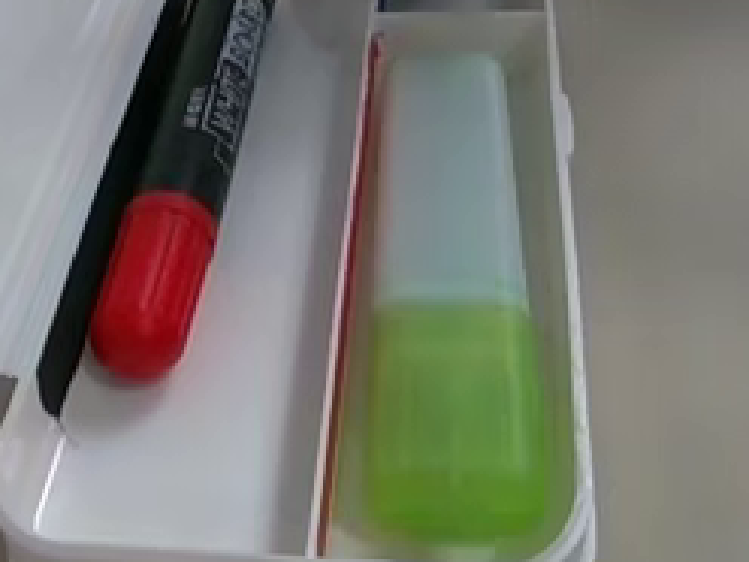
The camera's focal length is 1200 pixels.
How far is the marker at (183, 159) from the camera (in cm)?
22.6
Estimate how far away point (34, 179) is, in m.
0.217
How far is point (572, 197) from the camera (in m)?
0.235
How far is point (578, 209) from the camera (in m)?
0.232
